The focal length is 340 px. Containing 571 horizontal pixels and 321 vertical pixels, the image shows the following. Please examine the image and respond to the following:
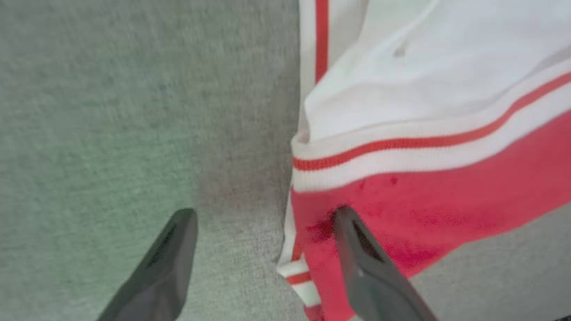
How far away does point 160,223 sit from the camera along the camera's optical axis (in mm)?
112

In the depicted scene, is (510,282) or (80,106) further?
(510,282)

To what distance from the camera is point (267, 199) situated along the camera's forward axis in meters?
0.12

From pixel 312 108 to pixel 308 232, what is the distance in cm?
4.3

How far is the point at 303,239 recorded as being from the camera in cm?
11.8

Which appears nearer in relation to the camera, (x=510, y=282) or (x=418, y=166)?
(x=418, y=166)

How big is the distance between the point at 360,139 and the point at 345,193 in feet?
0.06

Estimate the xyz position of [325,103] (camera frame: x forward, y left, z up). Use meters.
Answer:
(0.098, -0.011, 0.016)

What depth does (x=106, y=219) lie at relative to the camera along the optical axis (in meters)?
0.11

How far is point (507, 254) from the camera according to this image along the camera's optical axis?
14.9 centimetres

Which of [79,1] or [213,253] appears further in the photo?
[213,253]

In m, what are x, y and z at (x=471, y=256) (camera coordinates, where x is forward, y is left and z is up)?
(0.145, -0.078, -0.040)

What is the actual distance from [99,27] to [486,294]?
0.610ft

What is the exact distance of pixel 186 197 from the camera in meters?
0.11

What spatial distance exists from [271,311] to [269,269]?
2.2 centimetres

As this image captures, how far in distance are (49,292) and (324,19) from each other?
126 millimetres

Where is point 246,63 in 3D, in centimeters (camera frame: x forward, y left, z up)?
(9.9, 1.2, 2.9)

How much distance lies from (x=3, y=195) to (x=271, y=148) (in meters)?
0.08

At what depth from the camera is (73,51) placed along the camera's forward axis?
3.43 inches

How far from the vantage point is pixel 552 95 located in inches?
4.38

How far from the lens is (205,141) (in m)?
0.11
